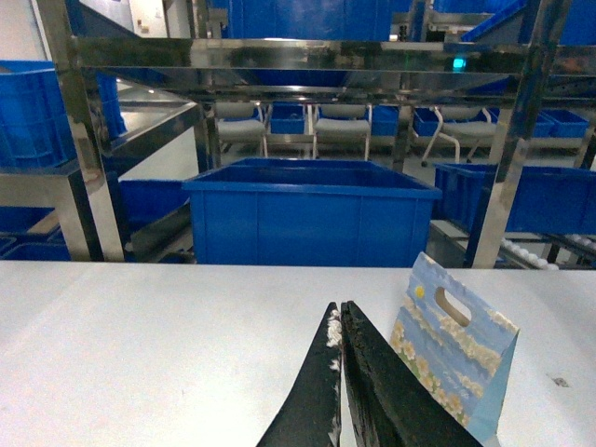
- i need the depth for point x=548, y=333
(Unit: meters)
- around 0.503 meters
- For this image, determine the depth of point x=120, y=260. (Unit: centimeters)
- around 66.0 centimeters
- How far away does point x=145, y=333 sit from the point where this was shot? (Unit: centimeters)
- around 49.2 centimeters
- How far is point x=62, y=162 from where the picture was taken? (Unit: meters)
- around 0.680 meters
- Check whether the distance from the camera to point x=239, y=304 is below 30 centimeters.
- nope
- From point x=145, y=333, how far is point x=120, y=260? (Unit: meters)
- around 0.221 meters
